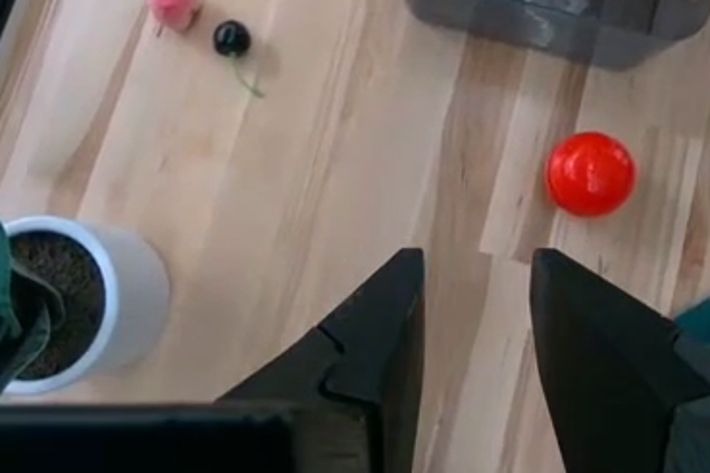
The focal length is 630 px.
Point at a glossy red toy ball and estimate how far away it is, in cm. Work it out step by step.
Location: (591, 168)
Edges: (547, 174), (633, 174)
Size in the image = 633 - 547 = 86 px
Physical size ≈ 5.3 cm
Distance = focal length · physical size / size in the image = 630 · 5.3 / 86 = 38.8 cm
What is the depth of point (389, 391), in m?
0.065
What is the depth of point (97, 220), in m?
0.415
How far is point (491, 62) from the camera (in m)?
0.438
